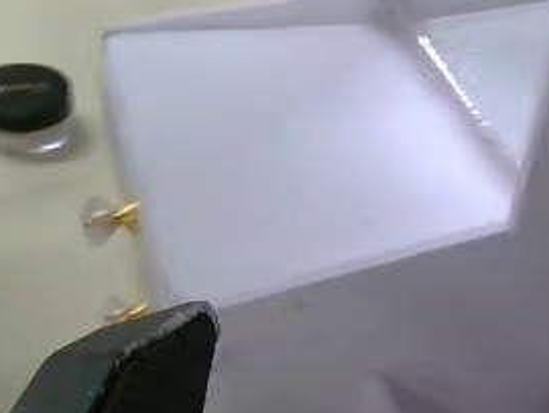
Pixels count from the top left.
Checking: how far is the surface at <184, 159> from my camera right now in inches? Roughly is fine.
=> 11
distance from camera to the surface at <478, 27> in inches? Roughly is fine.
=> 14
Given 23 inches, is the surface at <210, 180> nearer the camera than that? Yes or no?
=> Yes.
Please report the distance between the lens and the surface at <167, 53>. Give it in inches. Roughly is fine.
=> 13
Estimate depth: the surface at <240, 320>. Give it in inches. Roughly is fine.
=> 9
